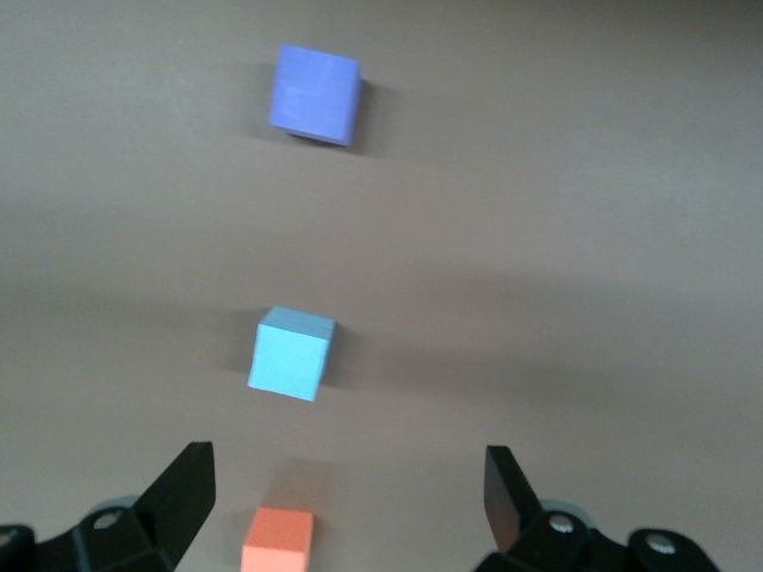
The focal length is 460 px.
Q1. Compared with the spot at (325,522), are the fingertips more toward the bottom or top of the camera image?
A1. The fingertips are nearer the top of the camera image than the spot at (325,522).

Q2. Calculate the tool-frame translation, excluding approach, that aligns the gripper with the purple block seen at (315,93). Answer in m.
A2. It's 0.042 m left and 0.189 m up in the gripper's frame.

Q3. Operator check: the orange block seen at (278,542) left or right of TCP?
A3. Left, I think.

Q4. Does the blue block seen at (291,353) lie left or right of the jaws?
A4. My answer: left.

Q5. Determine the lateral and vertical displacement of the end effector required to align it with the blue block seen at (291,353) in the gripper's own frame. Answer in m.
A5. The sideways and vertical offset from the gripper's axis to the blue block seen at (291,353) is 0.068 m left and 0.025 m down.

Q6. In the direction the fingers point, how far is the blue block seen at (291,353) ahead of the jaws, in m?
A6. 0.237 m forward.

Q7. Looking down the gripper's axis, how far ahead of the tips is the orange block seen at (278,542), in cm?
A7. About 27.2 cm.

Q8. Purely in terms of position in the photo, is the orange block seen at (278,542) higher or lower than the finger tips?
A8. The orange block seen at (278,542) is lower in the photo.

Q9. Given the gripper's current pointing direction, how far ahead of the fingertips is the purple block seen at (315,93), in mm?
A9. Still 225 mm.

